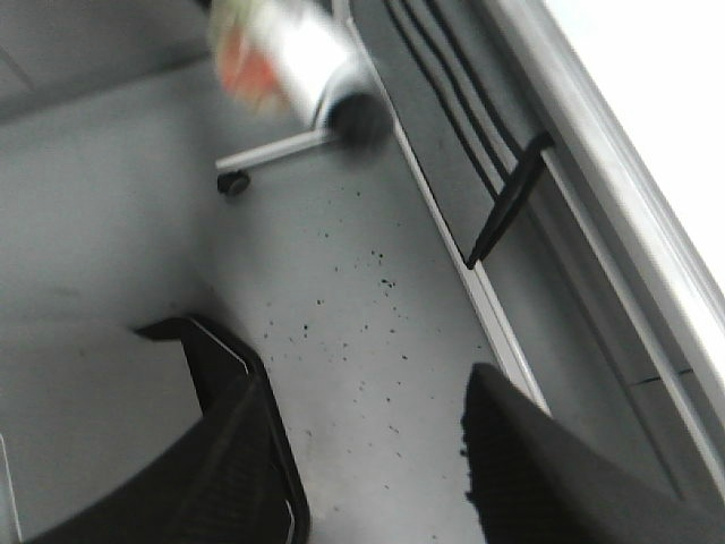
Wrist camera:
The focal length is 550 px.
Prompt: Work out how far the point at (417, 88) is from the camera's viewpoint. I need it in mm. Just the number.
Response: 594

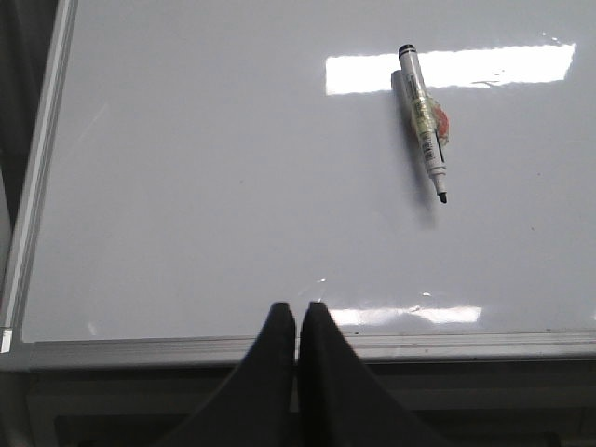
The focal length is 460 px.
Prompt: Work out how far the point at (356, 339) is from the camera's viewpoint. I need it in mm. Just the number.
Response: 328

